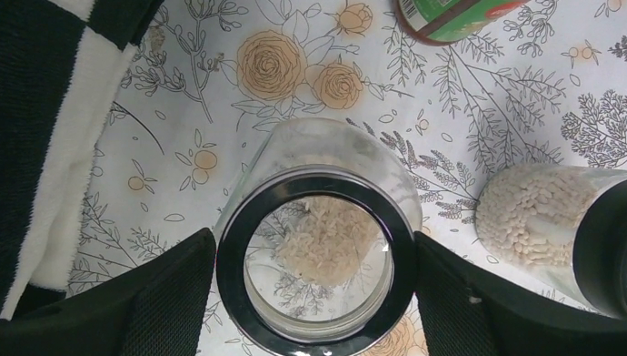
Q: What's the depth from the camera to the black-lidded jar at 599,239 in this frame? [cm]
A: The black-lidded jar at 599,239 is at a depth of 14.6 cm.
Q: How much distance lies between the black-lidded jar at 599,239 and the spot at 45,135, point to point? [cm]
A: Measured in 3D, the distance from the black-lidded jar at 599,239 to the spot at 45,135 is 20.6 cm.
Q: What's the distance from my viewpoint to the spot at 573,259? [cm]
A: The camera sees the spot at 573,259 at a depth of 15.7 cm.
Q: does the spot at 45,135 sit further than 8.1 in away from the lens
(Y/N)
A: N
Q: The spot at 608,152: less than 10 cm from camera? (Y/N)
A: N
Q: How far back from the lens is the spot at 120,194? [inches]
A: Relative to the camera, the spot at 120,194 sits at a depth of 8.9 in.
